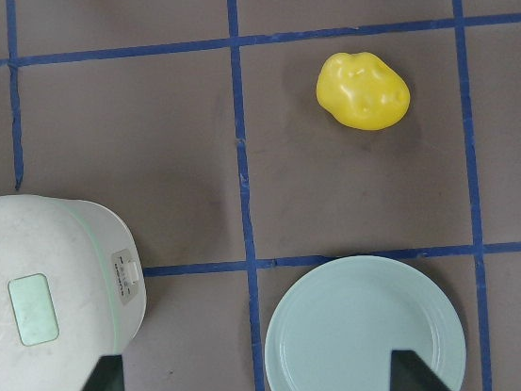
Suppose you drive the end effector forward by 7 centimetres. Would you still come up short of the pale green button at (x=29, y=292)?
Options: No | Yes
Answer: Yes
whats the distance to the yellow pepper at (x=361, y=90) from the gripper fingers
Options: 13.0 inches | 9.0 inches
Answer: 13.0 inches
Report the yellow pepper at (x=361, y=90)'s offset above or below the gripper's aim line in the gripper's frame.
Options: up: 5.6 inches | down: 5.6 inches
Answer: up: 5.6 inches
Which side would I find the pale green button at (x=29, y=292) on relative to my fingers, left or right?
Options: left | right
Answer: left
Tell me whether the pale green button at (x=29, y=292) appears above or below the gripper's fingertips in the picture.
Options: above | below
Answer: above
